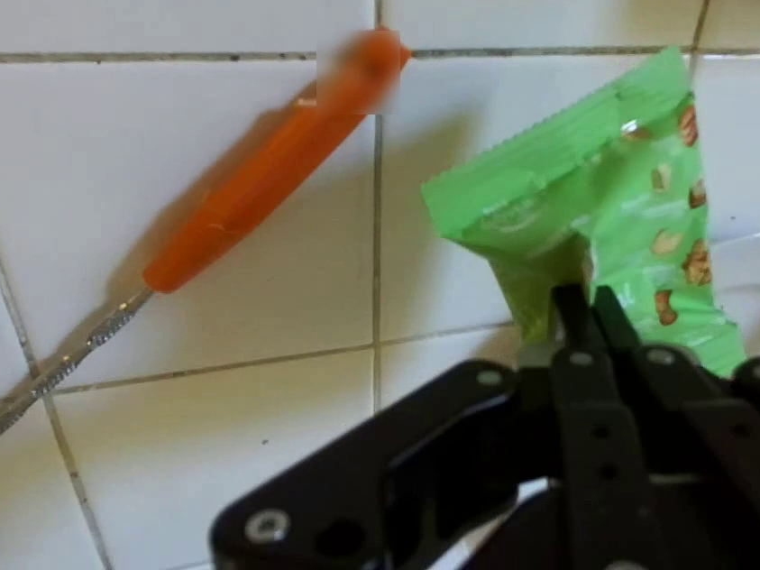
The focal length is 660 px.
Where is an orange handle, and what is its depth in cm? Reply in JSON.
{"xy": [323, 120], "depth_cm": 18.6}
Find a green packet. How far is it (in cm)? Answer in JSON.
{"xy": [575, 203], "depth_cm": 15.1}
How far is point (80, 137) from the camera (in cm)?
18.1
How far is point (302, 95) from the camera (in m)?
0.193
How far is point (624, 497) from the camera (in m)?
0.083
